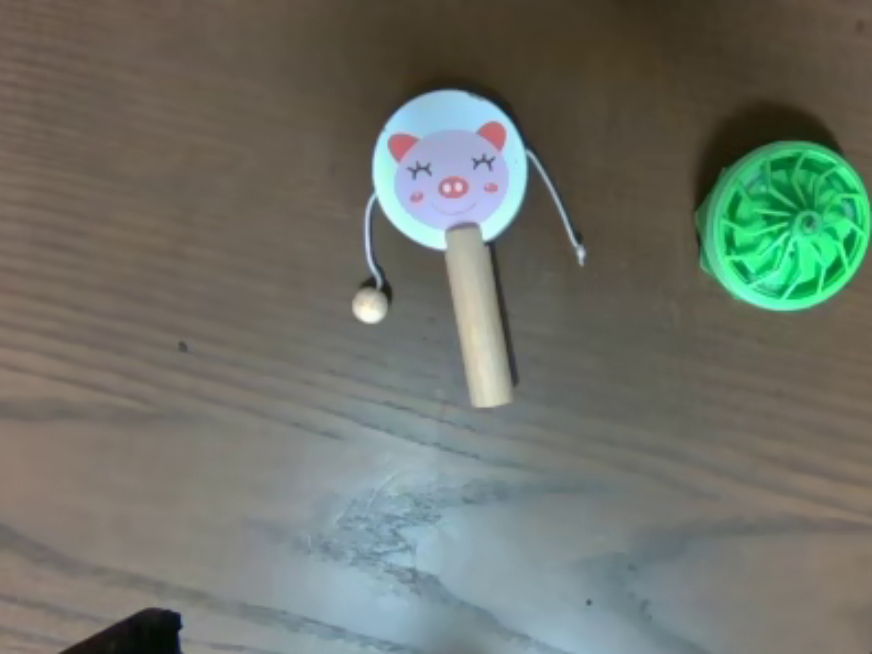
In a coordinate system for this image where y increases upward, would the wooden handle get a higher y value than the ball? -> no
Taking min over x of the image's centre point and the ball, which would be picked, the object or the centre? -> the centre
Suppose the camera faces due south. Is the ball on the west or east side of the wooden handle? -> west
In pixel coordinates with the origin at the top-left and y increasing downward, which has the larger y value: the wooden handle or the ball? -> the wooden handle
